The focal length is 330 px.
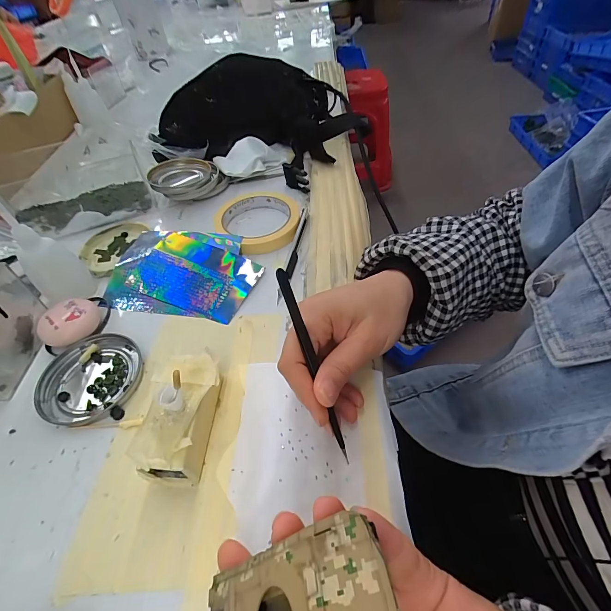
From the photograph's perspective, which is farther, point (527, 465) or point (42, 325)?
point (42, 325)

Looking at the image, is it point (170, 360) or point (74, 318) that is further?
point (74, 318)

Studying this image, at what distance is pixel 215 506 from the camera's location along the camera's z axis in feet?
0.70

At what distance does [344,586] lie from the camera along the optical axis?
0.349ft

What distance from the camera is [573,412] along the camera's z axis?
0.690ft

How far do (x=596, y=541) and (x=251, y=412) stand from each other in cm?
21.7

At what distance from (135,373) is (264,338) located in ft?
0.36

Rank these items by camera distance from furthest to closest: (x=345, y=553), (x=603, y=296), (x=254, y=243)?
(x=254, y=243)
(x=603, y=296)
(x=345, y=553)

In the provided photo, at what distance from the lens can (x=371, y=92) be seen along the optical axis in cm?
157.9

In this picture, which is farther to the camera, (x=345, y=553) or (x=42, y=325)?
(x=42, y=325)

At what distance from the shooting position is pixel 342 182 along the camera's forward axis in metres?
0.44

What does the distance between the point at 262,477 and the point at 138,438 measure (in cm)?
8.3

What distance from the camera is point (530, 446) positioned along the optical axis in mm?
232

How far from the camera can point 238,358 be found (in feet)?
0.92

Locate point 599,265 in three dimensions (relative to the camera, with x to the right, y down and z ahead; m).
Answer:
(0.174, -0.024, 0.198)

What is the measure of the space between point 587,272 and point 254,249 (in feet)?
0.91

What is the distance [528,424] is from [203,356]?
242mm

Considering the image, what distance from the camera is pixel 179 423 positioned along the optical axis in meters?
0.21

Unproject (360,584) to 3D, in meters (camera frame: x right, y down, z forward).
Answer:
(0.017, 0.087, 0.104)

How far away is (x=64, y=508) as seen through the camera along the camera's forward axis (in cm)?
21.8

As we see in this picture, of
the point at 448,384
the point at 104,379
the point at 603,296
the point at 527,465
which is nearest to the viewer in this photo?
the point at 603,296

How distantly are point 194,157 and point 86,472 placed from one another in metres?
0.38

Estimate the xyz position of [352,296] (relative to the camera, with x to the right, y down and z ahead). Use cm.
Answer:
(3.2, -0.6, 22.9)
